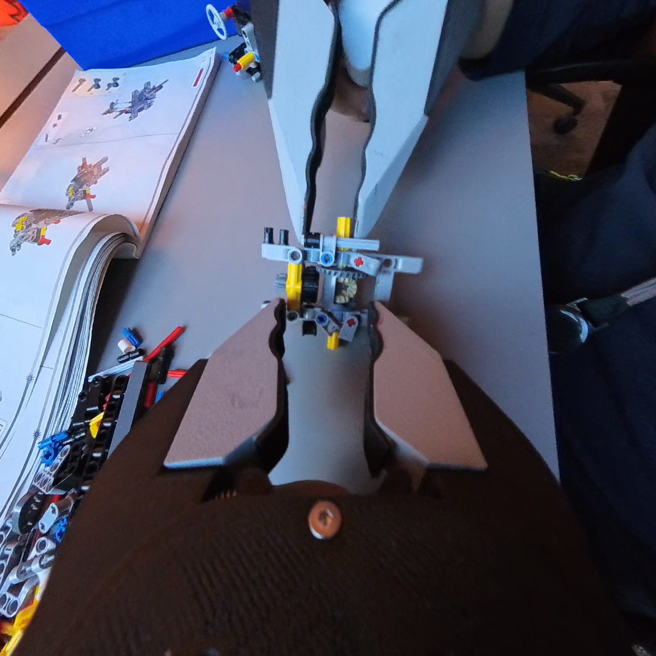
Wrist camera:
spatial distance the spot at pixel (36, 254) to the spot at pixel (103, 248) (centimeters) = 4
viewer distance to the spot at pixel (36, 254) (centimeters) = 19
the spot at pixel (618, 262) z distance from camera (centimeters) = 16
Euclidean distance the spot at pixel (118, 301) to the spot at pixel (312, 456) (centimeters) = 18
